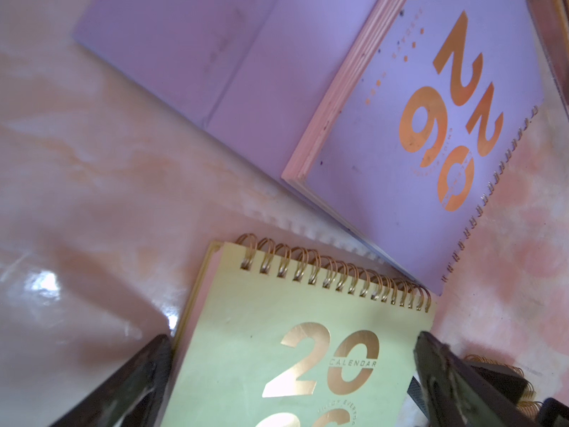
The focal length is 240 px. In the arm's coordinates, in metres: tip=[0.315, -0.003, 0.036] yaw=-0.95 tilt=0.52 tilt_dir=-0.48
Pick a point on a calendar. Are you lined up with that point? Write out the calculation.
Calendar: pixel (284, 351)
Where the gripper would land: (278, 327)
Offset right in the image ≈ 0.003 m
Offset up in the image ≈ -0.012 m
Image right, in the arm's axes = (cos(yaw), sin(yaw)) = (cos(-0.95), sin(-0.95)) = (0.582, -0.813)
Image up, in the arm's axes = (-sin(yaw), cos(yaw)) = (0.813, 0.582)
Move = offset right × image right + offset up × image up = 0.003 × (0.582, -0.813) + (-0.012) × (0.813, 0.582) = (-0.008, -0.009) m
New position = tip + move = (0.315, -0.003) + (-0.008, -0.009) = (0.307, -0.012) m
Length of the move = √((-0.008)² + (-0.009)²) = 0.012 m
Lined up (within 0.02 m)? 0.012 < 0.02, so yes
